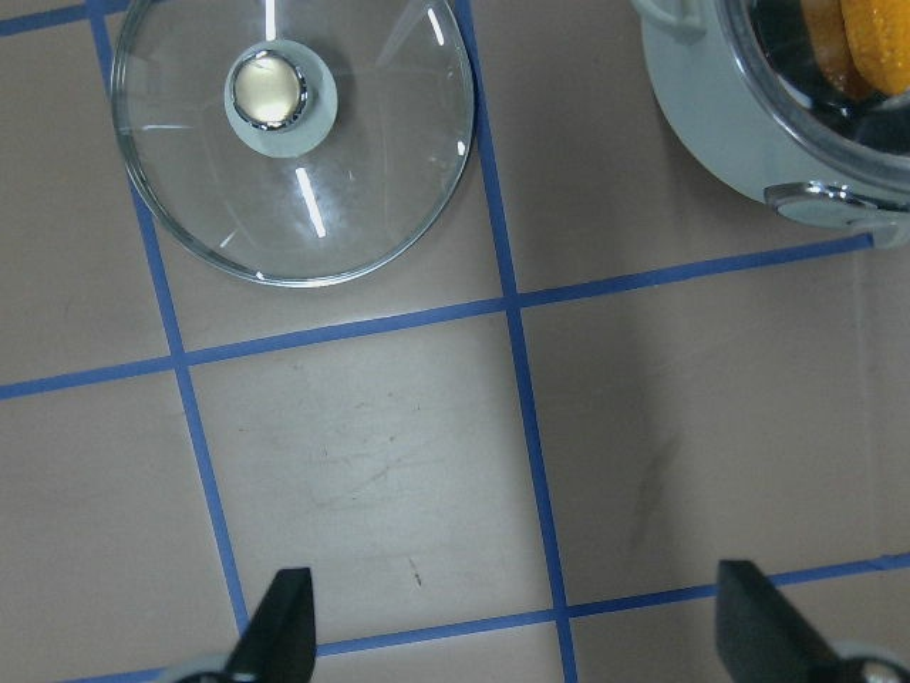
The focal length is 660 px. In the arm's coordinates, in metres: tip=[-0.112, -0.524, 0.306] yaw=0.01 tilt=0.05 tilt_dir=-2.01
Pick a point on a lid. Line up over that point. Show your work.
Lid: pixel (295, 131)
Going straight down, the gripper lands at: (486, 358)
Offset right in the image ≈ -0.117 m
Offset up in the image ≈ 0.149 m
Image right, in the arm's axes = (cos(yaw), sin(yaw)) = (cos(0.01), sin(0.01)) = (1.000, 0.010)
Image up, in the arm's axes = (-sin(yaw), cos(yaw)) = (-0.010, 1.000)
Move = offset right * image right + offset up * image up = -0.117 * (1.000, 0.010) + 0.149 * (-0.010, 1.000) = (-0.118, 0.148) m
New position = tip + move = (-0.112, -0.524) + (-0.118, 0.148) = (-0.230, -0.376) m
Distance to move = sqrt((-0.118)^2 + 0.148^2) = 0.189 m
Lined up already (within 0.02 m)? 0.189 >= 0.02, so no
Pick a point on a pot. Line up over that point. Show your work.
Pot: pixel (811, 143)
Going straight down, the gripper lands at: (486, 358)
Offset right in the image ≈ 0.151 m
Offset up in the image ≈ 0.126 m
Image right, in the arm's axes = (cos(yaw), sin(yaw)) = (cos(0.01), sin(0.01)) = (1.000, 0.010)
Image up, in the arm's axes = (-sin(yaw), cos(yaw)) = (-0.010, 1.000)
Move = offset right * image right + offset up * image up = 0.151 * (1.000, 0.010) + 0.126 * (-0.010, 1.000) = (0.150, 0.128) m
New position = tip + move = (-0.112, -0.524) + (0.150, 0.128) = (0.038, -0.396) m
Distance to move = sqrt(0.150^2 + 0.128^2) = 0.197 m
Lined up already (within 0.02 m)? 0.197 >= 0.02, so no
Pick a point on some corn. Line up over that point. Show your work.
Corn: pixel (876, 24)
Going straight down, the gripper lands at: (486, 358)
Offset right in the image ≈ 0.209 m
Offset up in the image ≈ 0.196 m
Image right, in the arm's axes = (cos(yaw), sin(yaw)) = (cos(0.01), sin(0.01)) = (1.000, 0.010)
Image up, in the arm's axes = (-sin(yaw), cos(yaw)) = (-0.010, 1.000)
Move = offset right * image right + offset up * image up = 0.209 * (1.000, 0.010) + 0.196 * (-0.010, 1.000) = (0.207, 0.198) m
New position = tip + move = (-0.112, -0.524) + (0.207, 0.198) = (0.095, -0.326) m
Distance to move = sqrt(0.207^2 + 0.198^2) = 0.286 m
Lined up already (within 0.02 m)? 0.286 >= 0.02, so no
